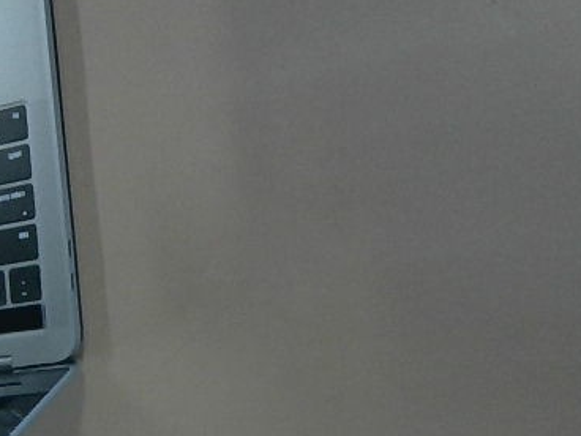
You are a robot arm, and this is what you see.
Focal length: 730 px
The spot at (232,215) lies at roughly 31 centimetres from the camera.
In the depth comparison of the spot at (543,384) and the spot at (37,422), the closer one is the spot at (543,384).
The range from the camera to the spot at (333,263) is 29 centimetres.
